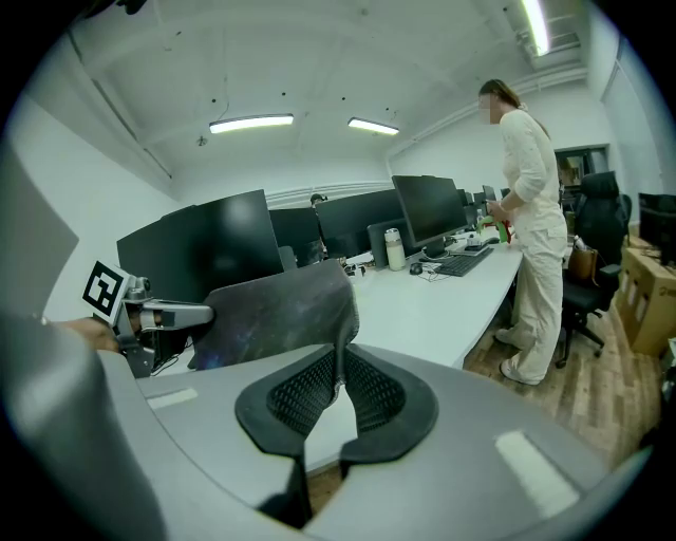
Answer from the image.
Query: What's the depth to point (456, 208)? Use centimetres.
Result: It's roughly 77.2 centimetres from the lens.
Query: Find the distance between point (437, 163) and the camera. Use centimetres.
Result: Its depth is about 289.6 centimetres.
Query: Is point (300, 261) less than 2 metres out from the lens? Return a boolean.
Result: true
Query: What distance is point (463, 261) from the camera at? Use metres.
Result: Maybe 0.593 metres.
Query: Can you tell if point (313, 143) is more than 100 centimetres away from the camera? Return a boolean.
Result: true
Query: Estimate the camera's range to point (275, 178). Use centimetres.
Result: Depth: 297.1 centimetres.
